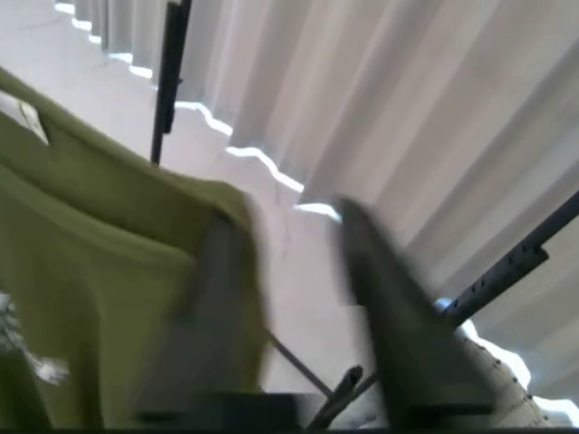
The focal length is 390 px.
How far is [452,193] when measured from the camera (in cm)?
126.6

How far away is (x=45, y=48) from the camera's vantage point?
180.7 centimetres

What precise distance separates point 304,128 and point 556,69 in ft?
2.666

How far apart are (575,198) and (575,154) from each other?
672 mm

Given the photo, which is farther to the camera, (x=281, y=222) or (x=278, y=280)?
(x=281, y=222)

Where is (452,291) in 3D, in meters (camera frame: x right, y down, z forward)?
(0.567, 0.260, 1.414)

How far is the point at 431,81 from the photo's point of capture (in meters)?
1.212

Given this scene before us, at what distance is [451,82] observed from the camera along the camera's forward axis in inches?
46.29

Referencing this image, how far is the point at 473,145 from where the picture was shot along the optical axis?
120.4cm

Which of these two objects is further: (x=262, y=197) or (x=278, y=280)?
(x=262, y=197)

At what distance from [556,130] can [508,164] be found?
14.0cm

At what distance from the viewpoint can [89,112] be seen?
1590 millimetres

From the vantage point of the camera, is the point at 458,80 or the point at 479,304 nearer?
the point at 479,304

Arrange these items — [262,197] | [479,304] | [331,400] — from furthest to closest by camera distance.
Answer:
[262,197]
[331,400]
[479,304]

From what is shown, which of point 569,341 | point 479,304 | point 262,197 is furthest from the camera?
point 262,197

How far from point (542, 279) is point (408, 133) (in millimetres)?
606

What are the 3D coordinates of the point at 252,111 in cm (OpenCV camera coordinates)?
(-16.0, -44.4, 163.8)

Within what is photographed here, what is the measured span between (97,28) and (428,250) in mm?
1921

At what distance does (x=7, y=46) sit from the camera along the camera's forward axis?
1726 millimetres

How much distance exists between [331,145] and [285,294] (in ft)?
1.892

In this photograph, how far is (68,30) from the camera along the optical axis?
77.92 inches

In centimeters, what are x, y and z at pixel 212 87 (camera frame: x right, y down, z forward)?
(-36.0, -60.3, 179.1)

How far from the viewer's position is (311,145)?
157.0cm
